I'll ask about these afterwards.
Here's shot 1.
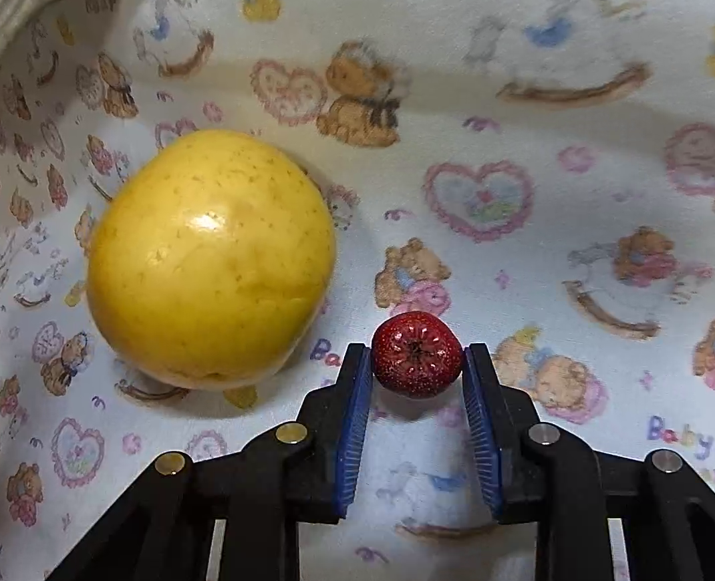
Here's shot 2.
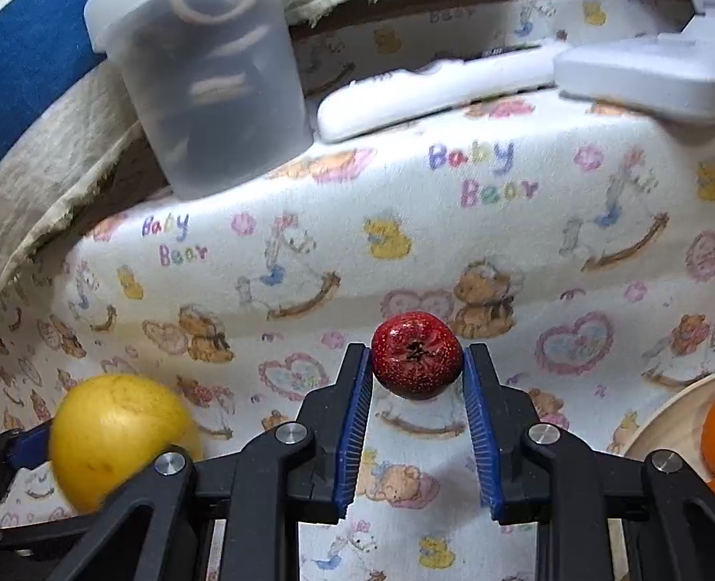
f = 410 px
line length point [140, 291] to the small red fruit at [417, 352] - 14.7 centimetres
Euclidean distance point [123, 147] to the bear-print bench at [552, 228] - 21.2 centimetres
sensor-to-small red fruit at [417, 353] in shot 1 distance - 11.3 centimetres
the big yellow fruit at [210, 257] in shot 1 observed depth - 9.8 centimetres
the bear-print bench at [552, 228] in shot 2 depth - 13.8 centimetres
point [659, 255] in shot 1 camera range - 10.7 centimetres
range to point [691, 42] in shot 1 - 6.0 centimetres
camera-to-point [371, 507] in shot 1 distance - 11.8 centimetres
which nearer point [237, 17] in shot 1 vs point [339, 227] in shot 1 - point [237, 17] in shot 1
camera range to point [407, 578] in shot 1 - 10.2 centimetres
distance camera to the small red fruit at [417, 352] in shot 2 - 11.7 centimetres
